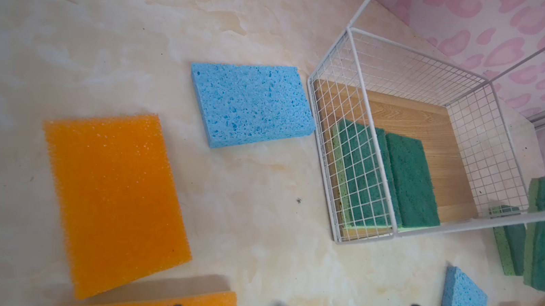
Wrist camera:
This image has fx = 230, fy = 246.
The blue sponge at <253, 103> is roughly 78 mm across.
Between the blue sponge at <253, 103> and the orange sponge at <121, 215>, the nearer to the camera turns out to be the orange sponge.
From the blue sponge at <253, 103> to the green sponge at <510, 235> it is 484 mm.
